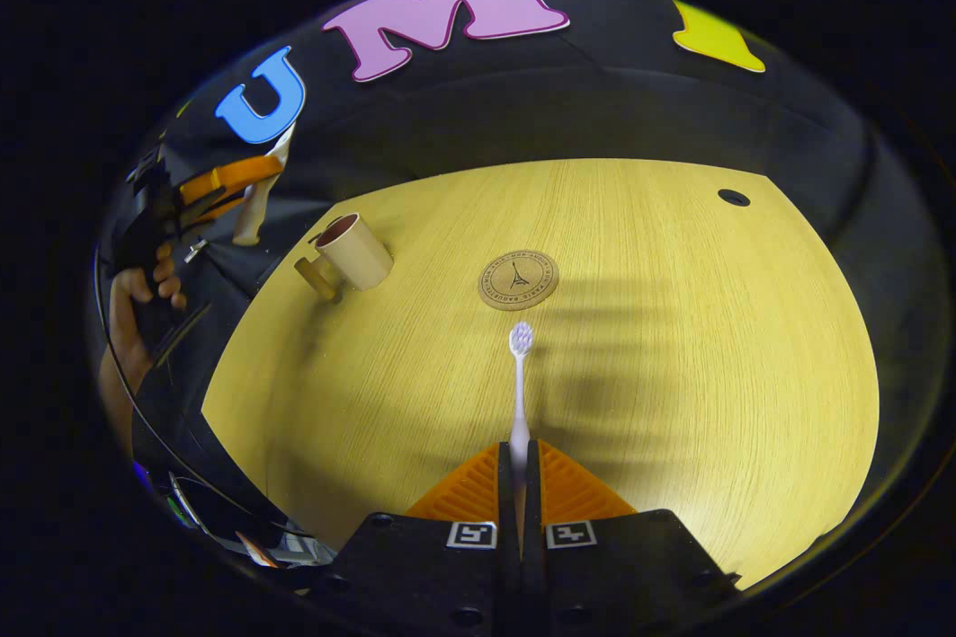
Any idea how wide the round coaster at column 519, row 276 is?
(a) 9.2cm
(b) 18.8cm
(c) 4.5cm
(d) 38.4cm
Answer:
(a)
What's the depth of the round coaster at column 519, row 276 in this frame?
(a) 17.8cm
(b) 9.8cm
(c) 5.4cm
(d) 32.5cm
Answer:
(d)
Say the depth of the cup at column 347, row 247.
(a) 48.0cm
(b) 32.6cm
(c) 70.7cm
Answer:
(b)
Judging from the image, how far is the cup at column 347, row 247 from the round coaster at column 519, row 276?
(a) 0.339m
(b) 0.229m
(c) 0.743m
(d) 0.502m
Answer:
(b)
